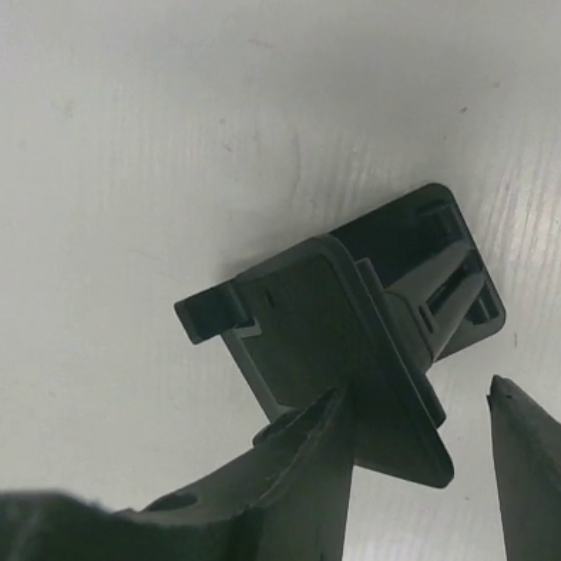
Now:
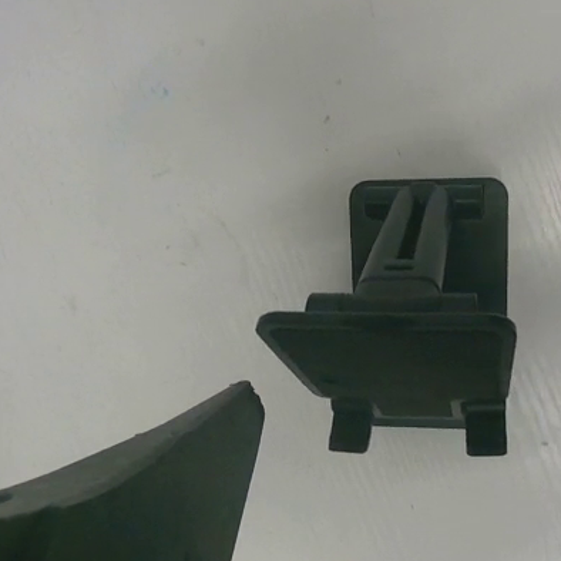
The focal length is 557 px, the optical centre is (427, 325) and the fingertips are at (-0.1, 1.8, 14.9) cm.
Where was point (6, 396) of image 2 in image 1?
out of view
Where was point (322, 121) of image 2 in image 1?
[458, 110]
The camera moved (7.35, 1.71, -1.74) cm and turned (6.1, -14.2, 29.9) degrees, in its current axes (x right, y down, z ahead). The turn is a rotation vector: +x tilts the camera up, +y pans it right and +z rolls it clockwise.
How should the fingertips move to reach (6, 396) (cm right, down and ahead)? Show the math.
In image 1: out of view, so can't triangulate
Estimated depth ≈ 29.5 cm
Right of the camera ≈ -22.6 cm
Down from the camera ≈ 3.8 cm
Offset = (right, down, depth) − fingertips = (-22.6, 3.8, 29.5) − (-0.1, 1.8, 14.9) = (-22.5, 2.0, 14.6) cm
Between the fingers? no
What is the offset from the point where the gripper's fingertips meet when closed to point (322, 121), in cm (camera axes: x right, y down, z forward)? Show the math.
In image 1: (458, 110)
Lens distortion: small
With the camera's turn undone = (458, 110) rotated by (-6.1, 14.2, -29.9) degrees = (494, 148)
Shift in x = 494 − 322 = 172 px
Pixels from centre = 494 − 427 = 67 px
Depth = (focal length × move right − pixels from centre × move ahead) / shift = (557 × 7.35 − 67 × (-1.74)) / 172 = (4093.95 − (-116.58)) / 172 = 4210.53 / 172 = 24.5 cm
Right of the camera = (x − centre x) × depth / focal length = (322 − 427) × 24.5 / 557 = -4.6 cm
Down from the camera = (y − centre y) × depth / focal length = (121 − 325) × 24.5 / 557 = -9.0 cm
Offset = (right, down, depth) − fingertips = (-4.6, -9.0, 24.5) − (-0.1, 1.8, 14.9) = (-4.5, -10.8, 9.6) cm
Between the fingers? no
